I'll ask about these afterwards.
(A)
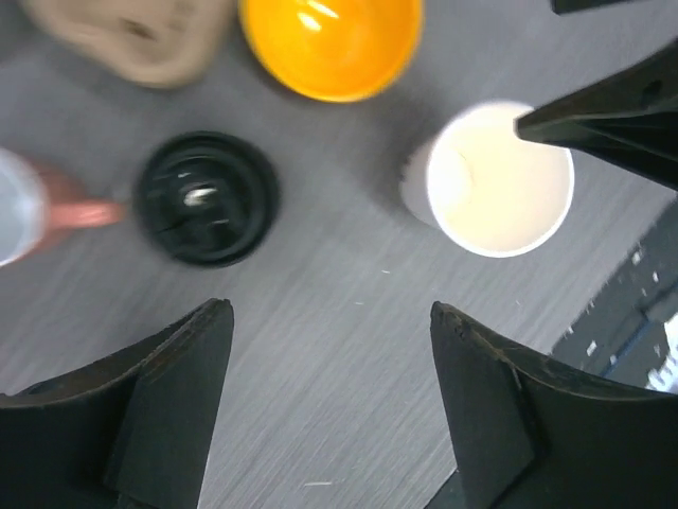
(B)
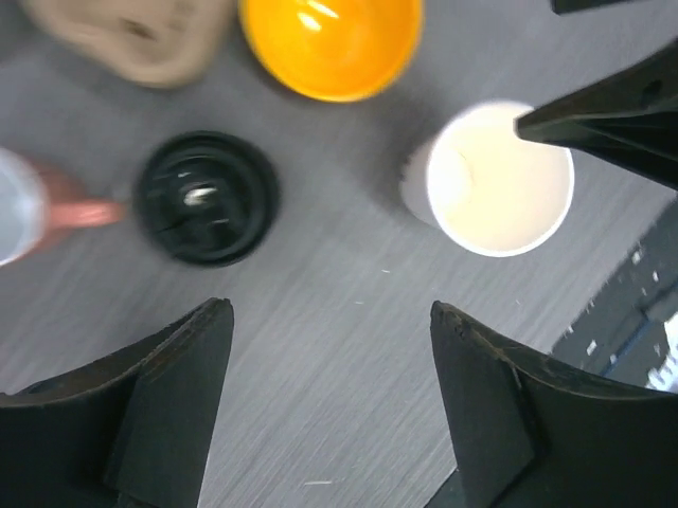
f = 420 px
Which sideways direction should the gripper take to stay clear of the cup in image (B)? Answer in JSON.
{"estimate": "left"}
